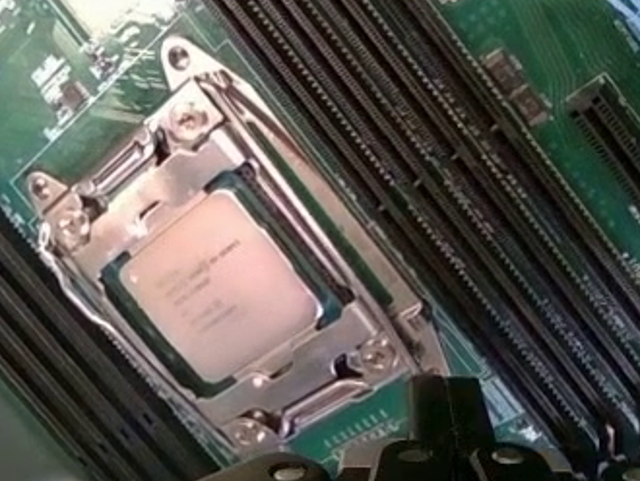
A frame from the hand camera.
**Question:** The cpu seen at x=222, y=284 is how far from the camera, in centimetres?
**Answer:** The camera is 18.6 centimetres from the cpu seen at x=222, y=284.

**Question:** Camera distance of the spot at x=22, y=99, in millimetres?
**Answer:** Maybe 195 millimetres.

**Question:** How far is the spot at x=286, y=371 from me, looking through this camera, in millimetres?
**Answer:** 191 millimetres or so.

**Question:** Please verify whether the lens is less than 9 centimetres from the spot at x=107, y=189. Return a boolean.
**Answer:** false

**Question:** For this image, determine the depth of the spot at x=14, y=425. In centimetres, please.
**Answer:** Close to 24.0 centimetres.

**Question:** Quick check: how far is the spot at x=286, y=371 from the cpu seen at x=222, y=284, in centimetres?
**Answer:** Best guess: 2.7 centimetres.

